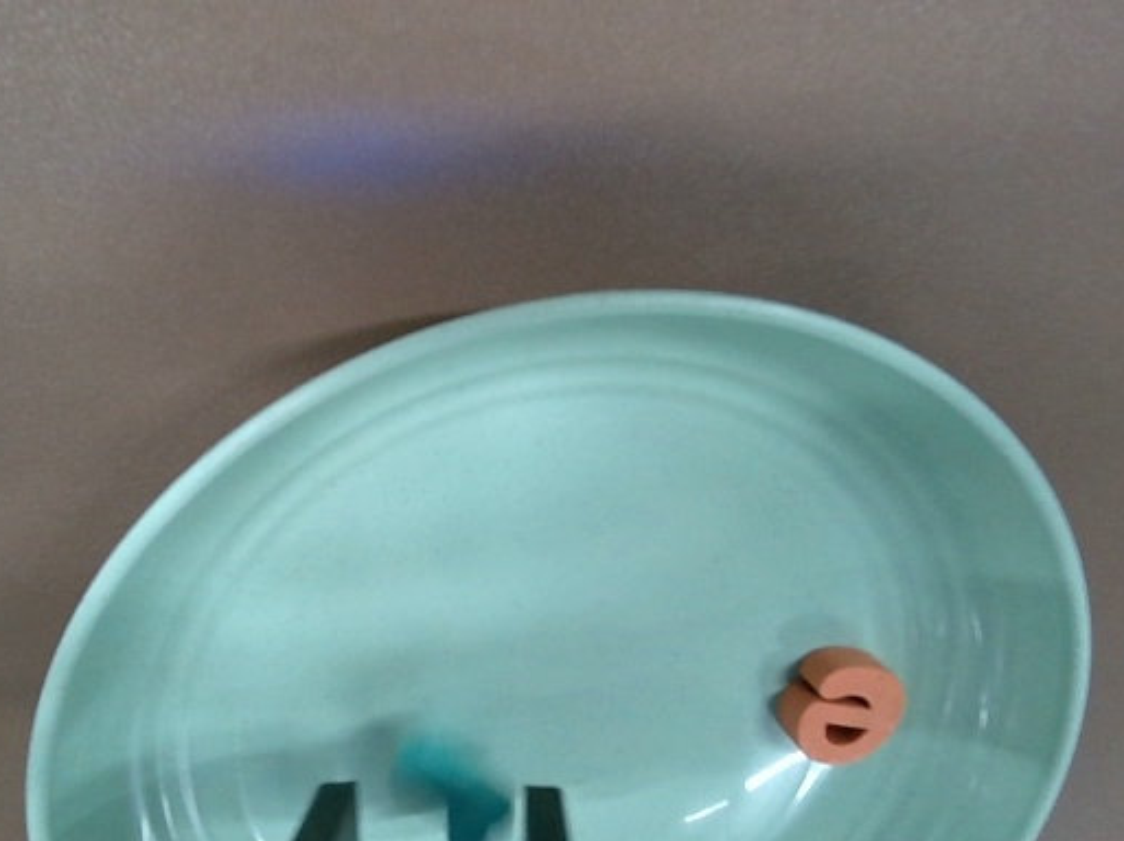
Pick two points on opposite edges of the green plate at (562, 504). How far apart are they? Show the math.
Actual span ≈ 18.3 cm
Edges: (31, 739), (1084, 601)
Apparent span = √((1084 - 31)² + (739 - 601)²) = 1062 px
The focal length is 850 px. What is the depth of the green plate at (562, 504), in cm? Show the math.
Depth = focal length · actual span / apparent span = 850 · 18.3 / 1062 = 14.6 cm
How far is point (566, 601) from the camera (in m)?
0.163
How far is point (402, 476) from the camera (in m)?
0.145
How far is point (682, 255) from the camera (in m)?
0.144
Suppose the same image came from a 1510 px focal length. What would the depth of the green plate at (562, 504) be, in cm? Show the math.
Depth = focal length · actual span / apparent span = 1510 · 18.3 / 1062 = 26.0 cm
